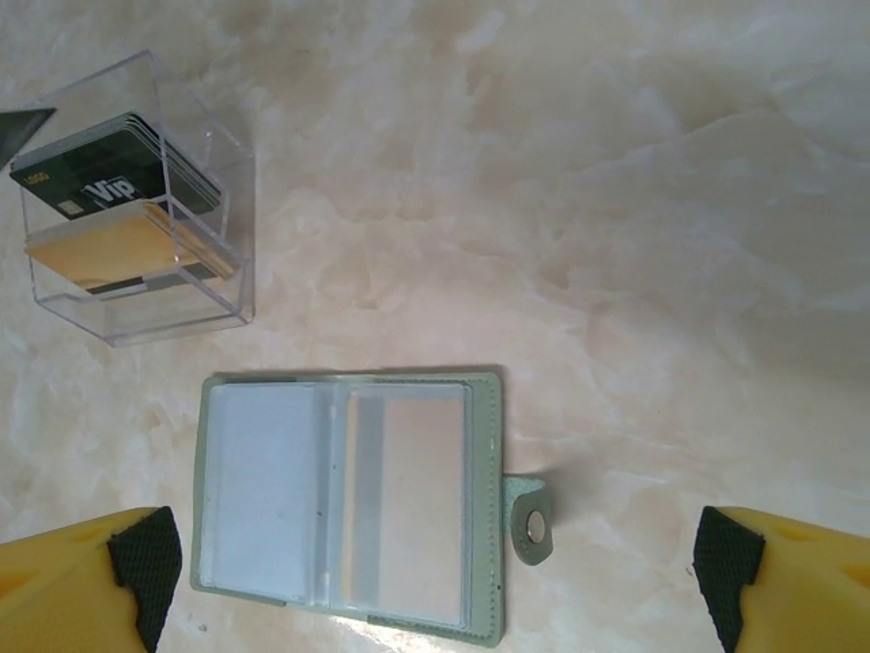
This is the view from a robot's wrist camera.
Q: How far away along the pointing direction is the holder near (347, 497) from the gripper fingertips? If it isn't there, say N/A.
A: 109 millimetres
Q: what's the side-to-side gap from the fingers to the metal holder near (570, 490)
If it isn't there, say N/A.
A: N/A
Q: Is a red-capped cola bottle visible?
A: nope
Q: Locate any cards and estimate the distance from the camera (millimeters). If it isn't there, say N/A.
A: (102, 177), 254 millimetres
